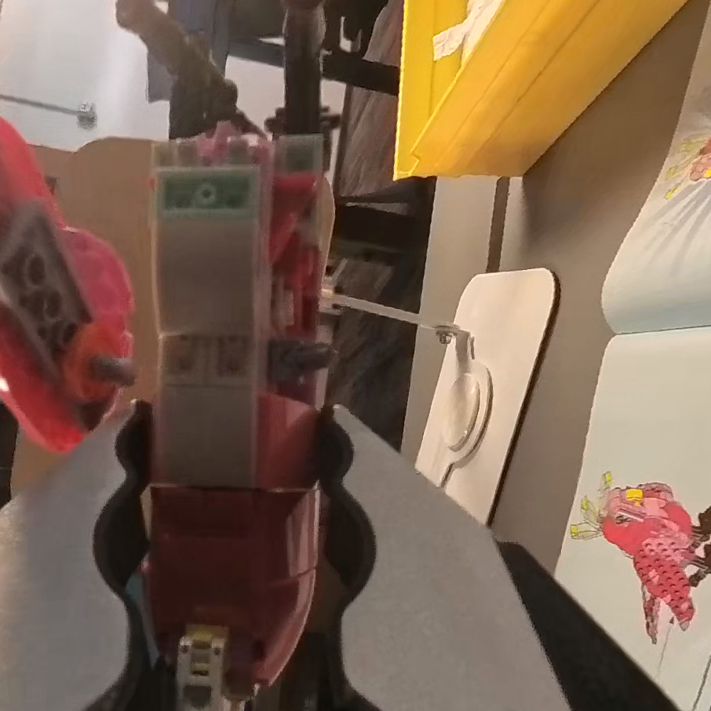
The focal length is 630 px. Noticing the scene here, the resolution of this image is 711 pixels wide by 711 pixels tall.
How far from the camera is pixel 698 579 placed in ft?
0.957

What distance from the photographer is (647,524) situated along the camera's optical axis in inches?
12.99

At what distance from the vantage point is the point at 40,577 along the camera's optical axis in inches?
2.99

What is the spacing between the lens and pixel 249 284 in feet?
0.326

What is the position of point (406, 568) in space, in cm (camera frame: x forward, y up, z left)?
(8.8, -3.1, -0.7)

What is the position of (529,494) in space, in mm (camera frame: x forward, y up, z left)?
(440, -99, -111)

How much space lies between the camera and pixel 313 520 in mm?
124

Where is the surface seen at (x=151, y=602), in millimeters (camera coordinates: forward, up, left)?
(103, -44, 37)

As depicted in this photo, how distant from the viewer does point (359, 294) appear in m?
4.132

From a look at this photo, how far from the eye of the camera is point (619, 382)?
1.243ft

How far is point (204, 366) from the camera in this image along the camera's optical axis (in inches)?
3.93

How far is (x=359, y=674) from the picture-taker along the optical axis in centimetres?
6.9
